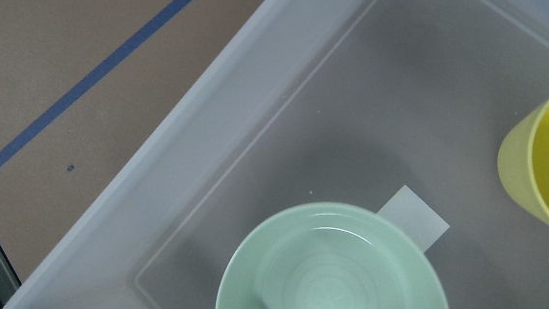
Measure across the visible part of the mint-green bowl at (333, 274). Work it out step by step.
True span ≈ 10.4 cm
Edge pixels: (224, 271), (434, 271)
Span in pixels = 434 − 224 = 210 px
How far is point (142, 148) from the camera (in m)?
0.203
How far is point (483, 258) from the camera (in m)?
0.258
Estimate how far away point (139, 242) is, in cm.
28.9
